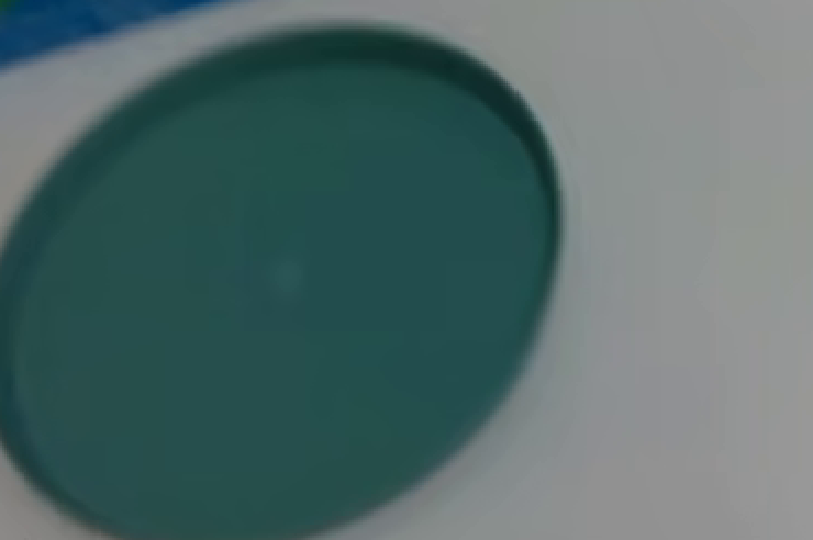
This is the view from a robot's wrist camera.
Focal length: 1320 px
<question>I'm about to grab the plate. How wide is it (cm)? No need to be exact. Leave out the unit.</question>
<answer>20</answer>
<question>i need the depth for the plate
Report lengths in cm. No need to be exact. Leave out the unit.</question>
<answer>46</answer>
